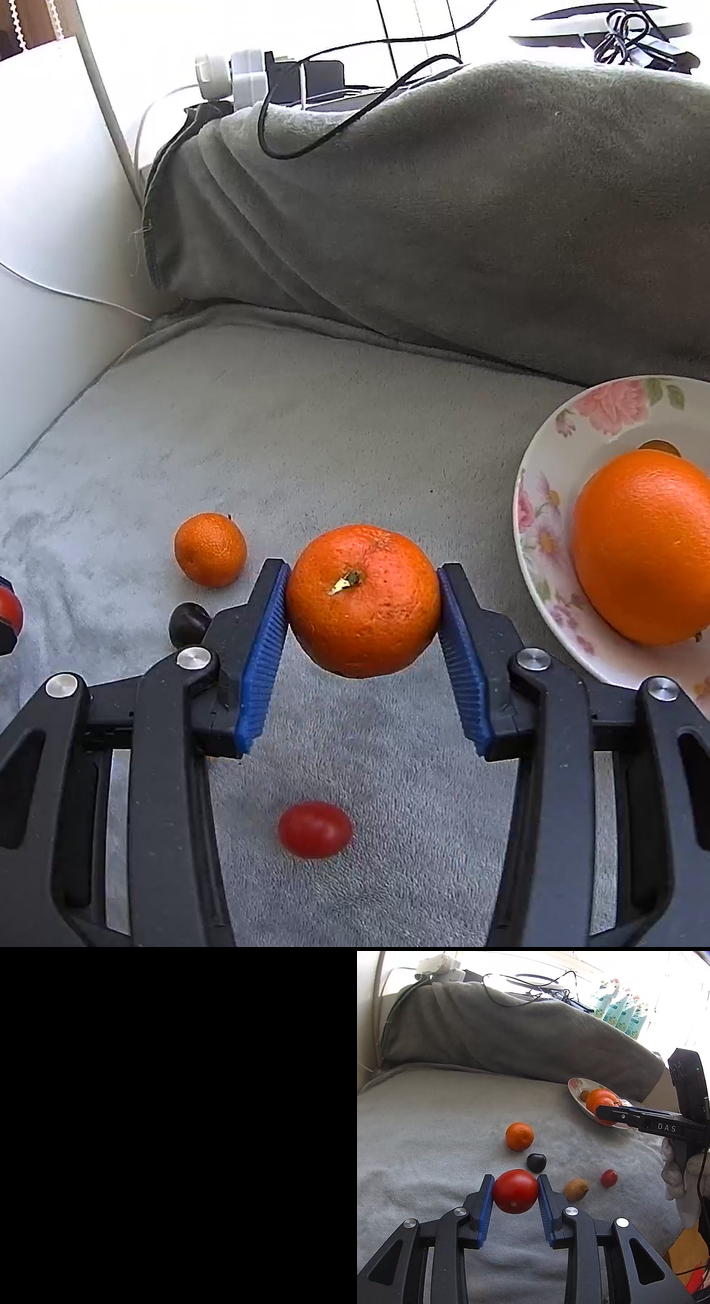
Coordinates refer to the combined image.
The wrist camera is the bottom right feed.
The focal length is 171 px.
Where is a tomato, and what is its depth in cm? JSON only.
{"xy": [516, 1191], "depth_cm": 9.8}
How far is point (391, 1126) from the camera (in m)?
0.198
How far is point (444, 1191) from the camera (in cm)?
16.0
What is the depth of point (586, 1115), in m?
0.329
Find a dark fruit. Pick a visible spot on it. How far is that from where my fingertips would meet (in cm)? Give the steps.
Where the fingertips would meet: at (515, 1180), depth ≈ 13.1 cm
Dark fruit: at (536, 1162), depth ≈ 20.1 cm
Forward = object depth − fingertip depth = 20.1 − 13.1 = 7.0 cm
Right of the fingertips ≈ 2.5 cm
Down from the fingertips ≈ -0.2 cm
Total distance = √(forward² + right² + down²) = √(7.0² + 2.5² + (-0.2)²) = 7.4 cm
